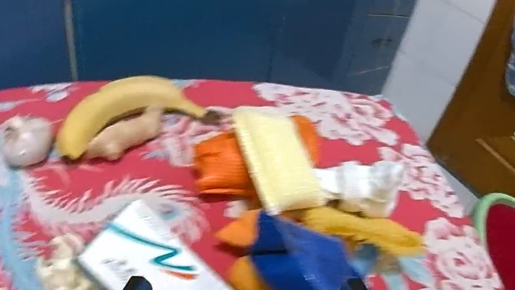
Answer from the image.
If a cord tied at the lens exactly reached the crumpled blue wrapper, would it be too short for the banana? yes
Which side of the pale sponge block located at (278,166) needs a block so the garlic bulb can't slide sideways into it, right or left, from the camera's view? left
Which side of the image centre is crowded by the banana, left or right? left
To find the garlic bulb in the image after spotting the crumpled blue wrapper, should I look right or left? left
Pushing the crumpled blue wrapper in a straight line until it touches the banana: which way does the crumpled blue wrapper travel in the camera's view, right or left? left
